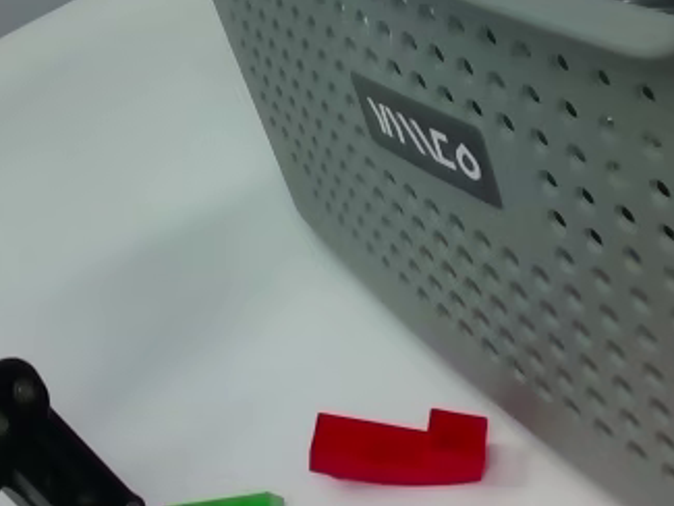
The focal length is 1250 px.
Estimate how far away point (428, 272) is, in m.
0.343
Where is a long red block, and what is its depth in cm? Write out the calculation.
Location: (363, 451)
Edges: (312, 448), (486, 448)
Apparent size = 486 - 312 = 174 px
True size ≈ 4.7 cm
Distance from the camera = focal length × true size / apparent size = 1250 × 4.7 / 174 = 33.8 cm
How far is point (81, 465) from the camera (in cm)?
29.1
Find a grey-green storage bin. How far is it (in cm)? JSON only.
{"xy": [612, 233], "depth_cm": 24.5}
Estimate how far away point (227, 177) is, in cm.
50.8
